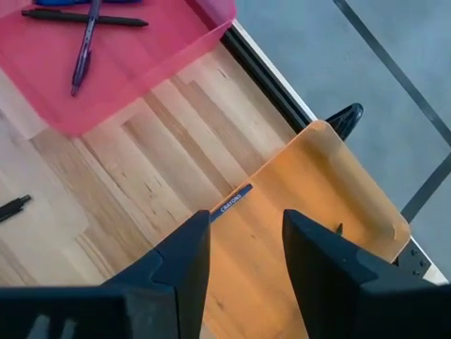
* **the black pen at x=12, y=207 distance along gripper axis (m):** 0.185
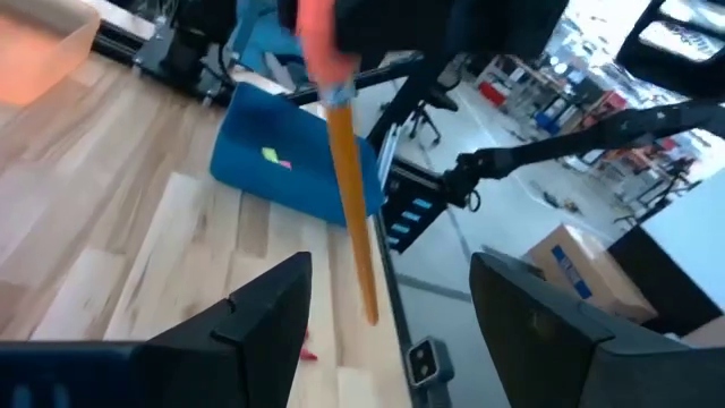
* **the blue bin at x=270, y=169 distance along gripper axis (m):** 0.383
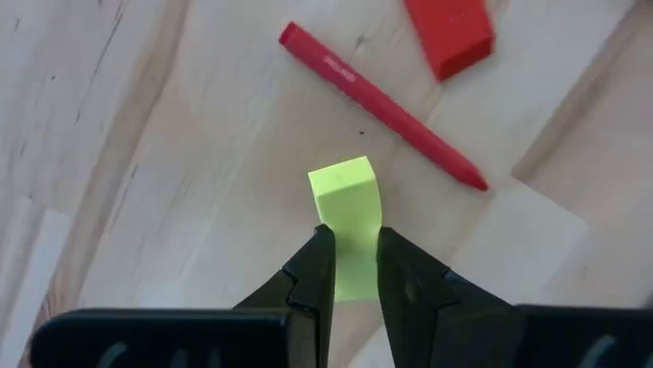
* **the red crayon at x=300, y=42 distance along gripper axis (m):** 0.016
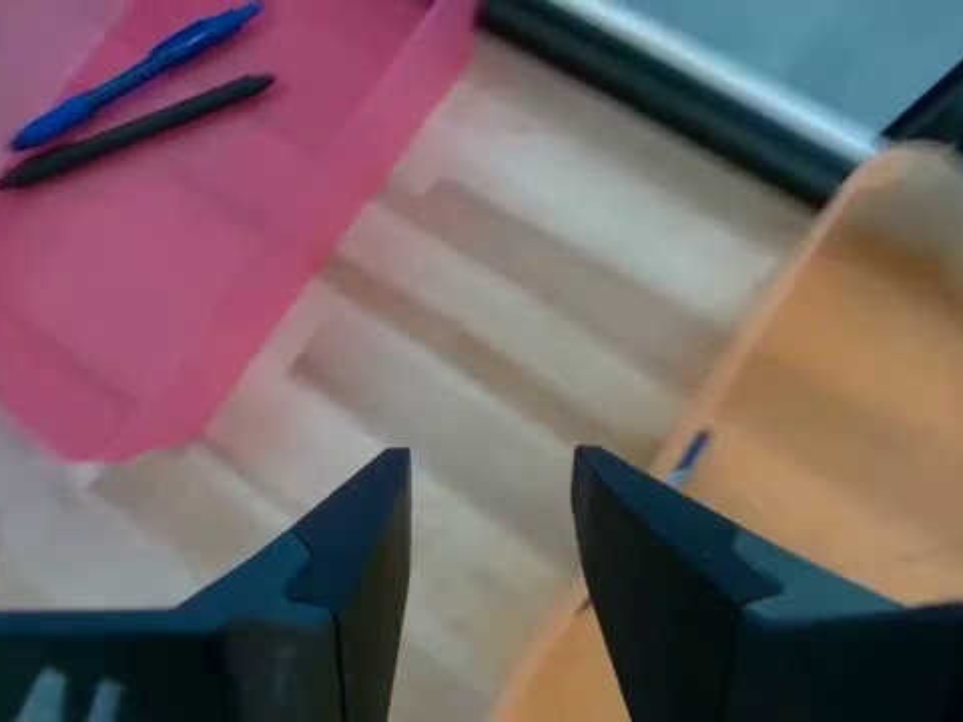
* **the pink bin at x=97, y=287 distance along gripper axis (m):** 0.200
